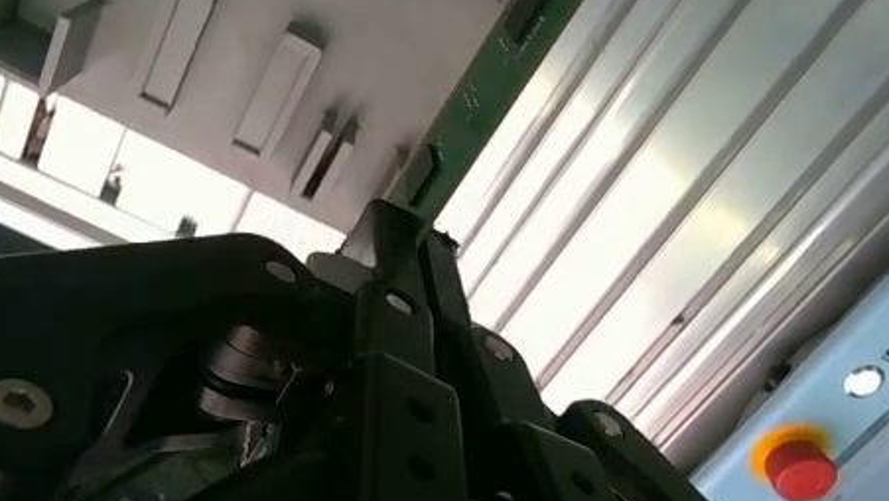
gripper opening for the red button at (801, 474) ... 28 mm
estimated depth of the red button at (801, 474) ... 361 mm
